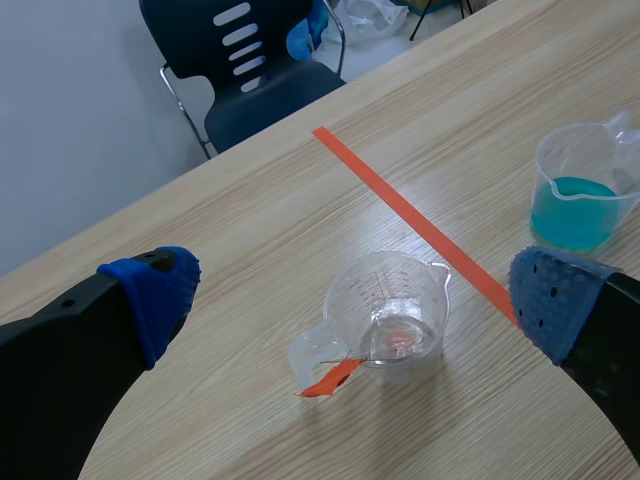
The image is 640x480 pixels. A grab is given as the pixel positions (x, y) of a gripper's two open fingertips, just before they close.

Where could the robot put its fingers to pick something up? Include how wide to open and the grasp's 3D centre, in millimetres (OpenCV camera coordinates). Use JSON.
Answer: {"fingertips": [[310, 353], [362, 340]], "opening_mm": 42, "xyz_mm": [10, 78, 308]}

